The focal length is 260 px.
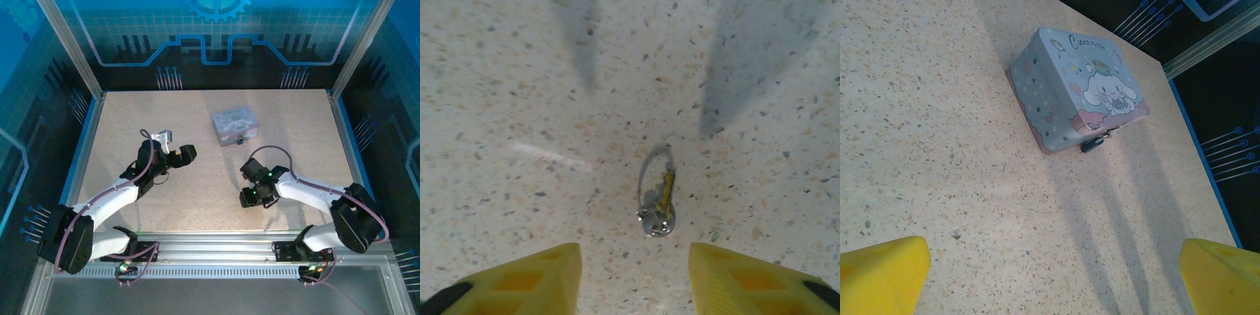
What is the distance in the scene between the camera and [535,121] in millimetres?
108

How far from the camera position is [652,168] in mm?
105

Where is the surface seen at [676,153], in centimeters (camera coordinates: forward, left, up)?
(10.1, -1.8, 0.2)

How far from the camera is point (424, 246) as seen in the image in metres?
0.14

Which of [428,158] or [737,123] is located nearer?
[737,123]

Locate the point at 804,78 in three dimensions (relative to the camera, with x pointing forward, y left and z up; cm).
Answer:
(8.5, -5.8, 2.7)

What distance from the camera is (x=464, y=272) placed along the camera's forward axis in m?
0.14

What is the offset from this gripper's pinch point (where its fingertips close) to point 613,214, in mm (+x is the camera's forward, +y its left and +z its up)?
(22, 9, 10)

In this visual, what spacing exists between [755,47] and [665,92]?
3.3 cm

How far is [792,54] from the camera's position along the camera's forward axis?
0.08m

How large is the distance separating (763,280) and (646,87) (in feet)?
0.24

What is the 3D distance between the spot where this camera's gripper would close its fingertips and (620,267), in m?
0.04

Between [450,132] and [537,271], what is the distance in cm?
8.5

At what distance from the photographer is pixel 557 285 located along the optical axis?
68 mm

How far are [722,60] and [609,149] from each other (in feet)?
0.17

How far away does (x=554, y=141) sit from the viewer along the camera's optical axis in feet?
0.36

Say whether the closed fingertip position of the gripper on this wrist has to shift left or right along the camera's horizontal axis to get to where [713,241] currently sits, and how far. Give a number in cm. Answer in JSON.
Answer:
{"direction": "right", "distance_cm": 3.4}

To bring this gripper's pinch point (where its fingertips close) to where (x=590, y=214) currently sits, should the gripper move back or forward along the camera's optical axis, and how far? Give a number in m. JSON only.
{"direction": "forward", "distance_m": 0.024}

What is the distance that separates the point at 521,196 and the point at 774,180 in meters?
0.11

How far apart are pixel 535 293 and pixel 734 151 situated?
0.262ft

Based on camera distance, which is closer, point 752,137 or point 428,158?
point 752,137

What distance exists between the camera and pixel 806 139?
91mm

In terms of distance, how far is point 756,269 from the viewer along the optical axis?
0.07 m

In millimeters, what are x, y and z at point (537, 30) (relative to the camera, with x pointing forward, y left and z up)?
(96, 35, 49)
